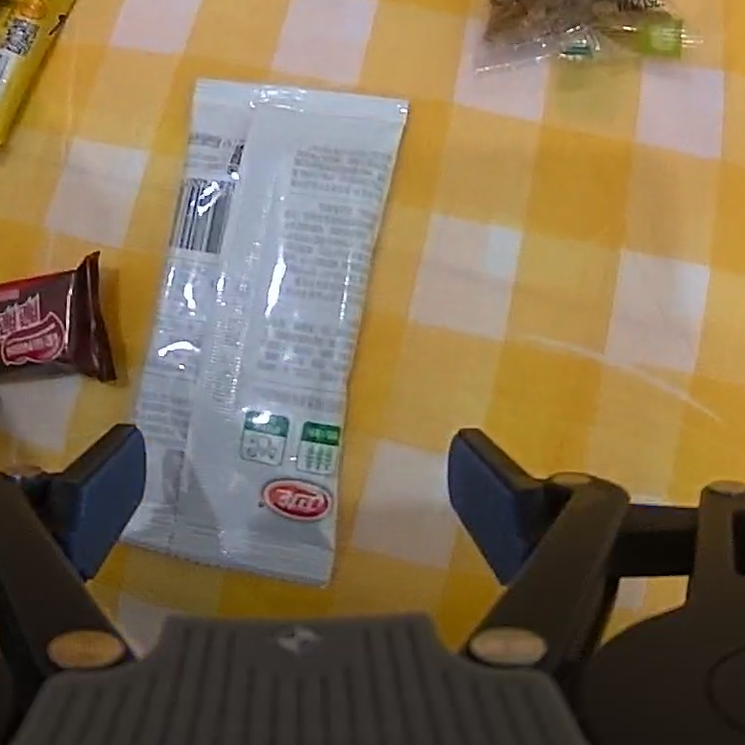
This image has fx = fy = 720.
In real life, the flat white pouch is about 13.6 centimetres long.
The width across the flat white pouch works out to 5.5 centimetres.
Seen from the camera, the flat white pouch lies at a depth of 18.8 centimetres.
